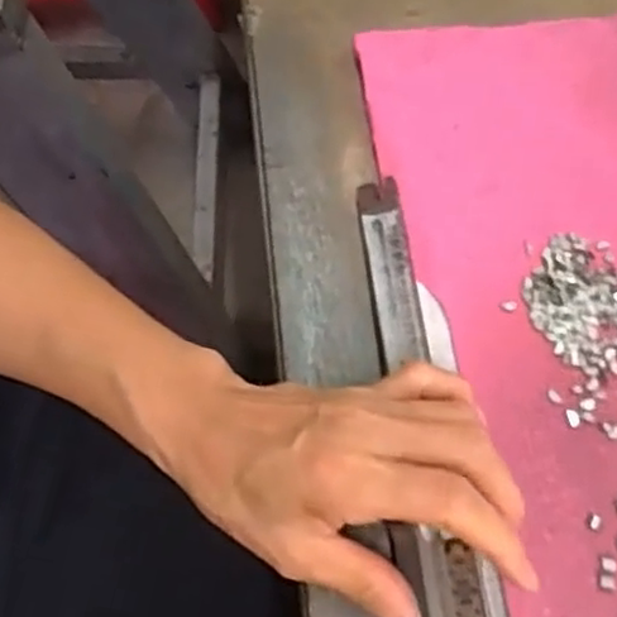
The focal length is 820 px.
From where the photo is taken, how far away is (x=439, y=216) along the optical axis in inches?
15.91

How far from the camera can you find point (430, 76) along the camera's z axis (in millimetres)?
427

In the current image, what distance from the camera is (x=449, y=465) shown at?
31.6cm

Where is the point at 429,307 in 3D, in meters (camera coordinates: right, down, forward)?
(0.057, -0.002, 0.390)

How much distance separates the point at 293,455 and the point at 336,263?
0.116 metres

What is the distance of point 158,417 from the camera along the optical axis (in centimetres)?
34.9

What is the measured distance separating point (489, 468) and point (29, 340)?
19.8 centimetres

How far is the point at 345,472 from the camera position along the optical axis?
30.9 cm

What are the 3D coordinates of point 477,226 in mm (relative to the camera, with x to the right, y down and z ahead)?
(83, -42, 402)

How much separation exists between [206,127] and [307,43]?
1.987 feet

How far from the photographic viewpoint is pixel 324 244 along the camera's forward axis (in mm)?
410

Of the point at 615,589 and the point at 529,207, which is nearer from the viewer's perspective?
the point at 615,589

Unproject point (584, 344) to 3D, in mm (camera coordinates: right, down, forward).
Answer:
(126, 14, 381)

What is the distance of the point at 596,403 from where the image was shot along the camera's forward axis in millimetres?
373

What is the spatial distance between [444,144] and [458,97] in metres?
0.030

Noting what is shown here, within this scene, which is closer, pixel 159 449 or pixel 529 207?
pixel 159 449

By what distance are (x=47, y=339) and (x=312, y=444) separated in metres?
0.126

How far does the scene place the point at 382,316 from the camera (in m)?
0.383

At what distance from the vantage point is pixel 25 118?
645mm
